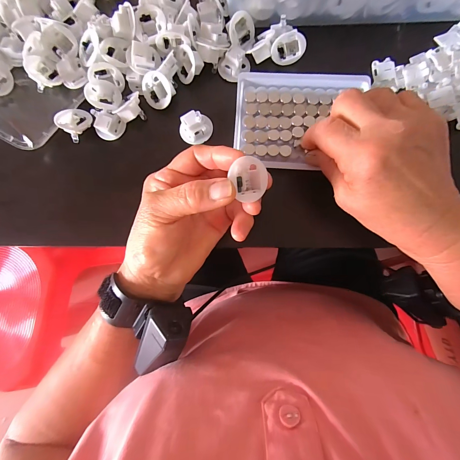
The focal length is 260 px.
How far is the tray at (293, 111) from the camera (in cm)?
26.2
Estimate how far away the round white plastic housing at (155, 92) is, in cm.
26.6
